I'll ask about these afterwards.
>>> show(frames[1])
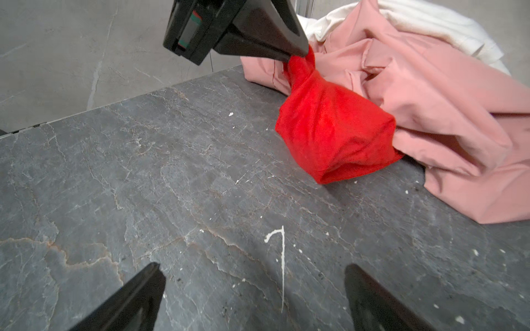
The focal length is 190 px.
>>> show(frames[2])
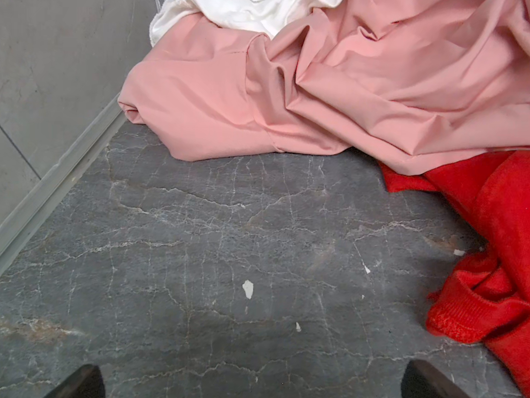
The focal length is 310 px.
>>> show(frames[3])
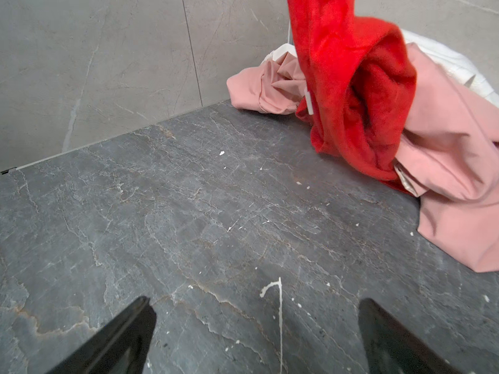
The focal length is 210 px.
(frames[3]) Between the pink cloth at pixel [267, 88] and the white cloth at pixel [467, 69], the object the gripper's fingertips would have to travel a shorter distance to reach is the white cloth.
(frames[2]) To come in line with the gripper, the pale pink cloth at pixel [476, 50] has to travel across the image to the left.
